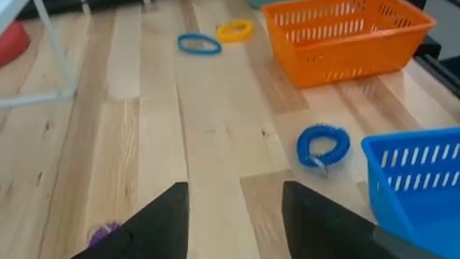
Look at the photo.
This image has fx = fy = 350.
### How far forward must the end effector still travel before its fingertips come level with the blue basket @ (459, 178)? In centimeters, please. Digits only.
13.0

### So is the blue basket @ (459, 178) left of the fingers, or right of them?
right

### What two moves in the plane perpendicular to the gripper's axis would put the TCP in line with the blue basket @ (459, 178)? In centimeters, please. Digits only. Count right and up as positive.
(17.4, -6.1)

